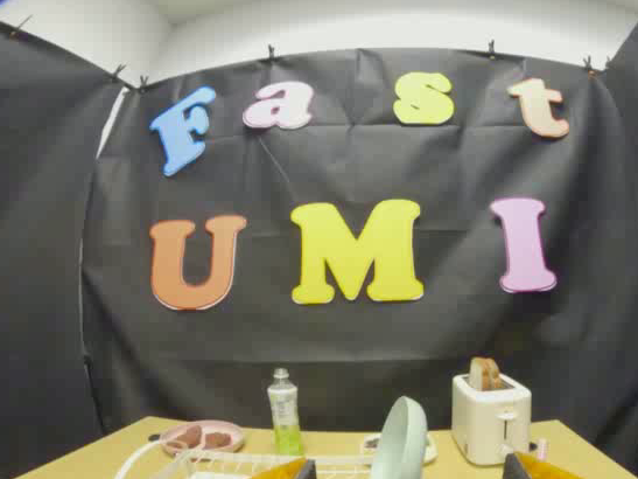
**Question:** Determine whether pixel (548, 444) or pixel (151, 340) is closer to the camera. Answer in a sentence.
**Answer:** Pixel (548, 444) sits closer.

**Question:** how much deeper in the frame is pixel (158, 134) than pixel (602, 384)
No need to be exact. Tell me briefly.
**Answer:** 45 cm behind.

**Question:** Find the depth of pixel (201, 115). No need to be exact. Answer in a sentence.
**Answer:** I'd say 117 cm.

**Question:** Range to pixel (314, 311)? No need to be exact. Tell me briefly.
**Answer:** Close to 97 cm.

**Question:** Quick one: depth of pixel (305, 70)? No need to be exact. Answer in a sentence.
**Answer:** The camera is 117 cm from pixel (305, 70).

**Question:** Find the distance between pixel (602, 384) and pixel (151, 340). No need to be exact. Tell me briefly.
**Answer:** Just about 133 cm.

